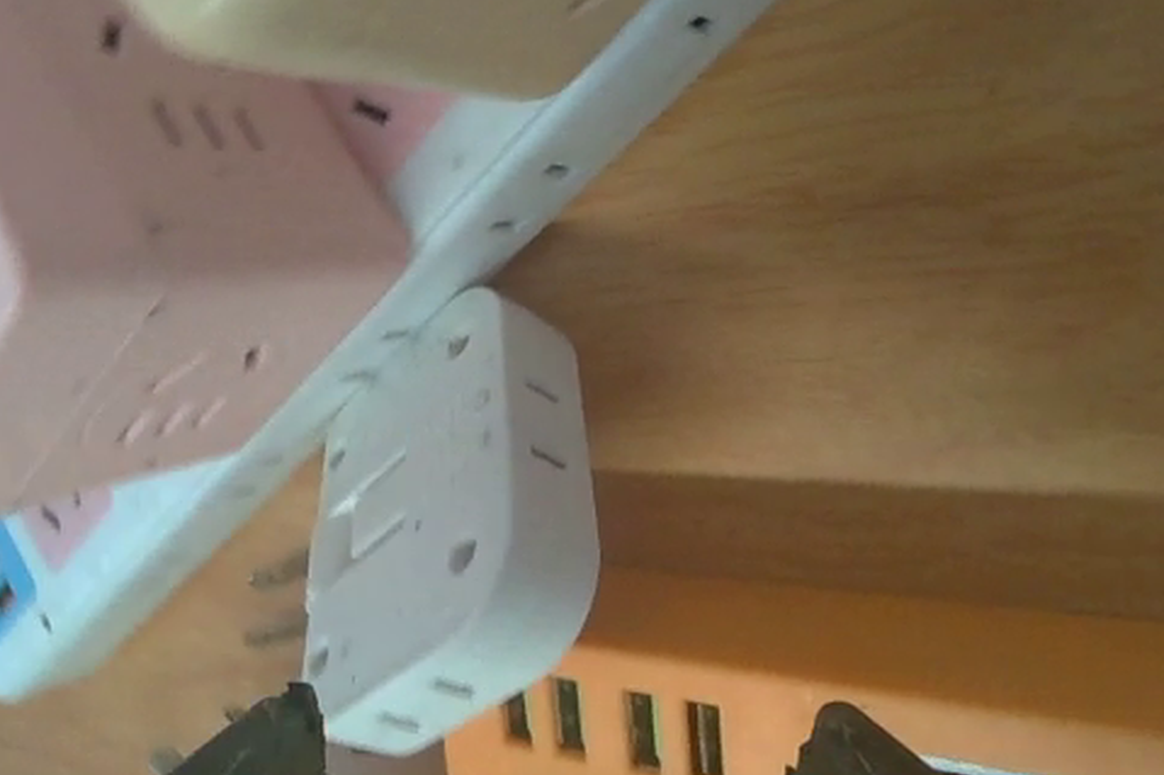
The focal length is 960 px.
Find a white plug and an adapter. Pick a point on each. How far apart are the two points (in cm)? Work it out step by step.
White plug: at (455, 538), depth ≈ 12.8 cm
Adapter: at (78, 246), depth ≈ 9.8 cm
Offset across the image ≈ 4.9 cm
Depth offset = 12.8 - 9.8 = 3.0 cm
Total distance = √(offset across the image² + depth offset²) = √(4.9² + 3.0²) = 5.7 cm
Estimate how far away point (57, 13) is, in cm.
11.1
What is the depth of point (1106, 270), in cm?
12.1
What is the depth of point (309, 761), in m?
0.090
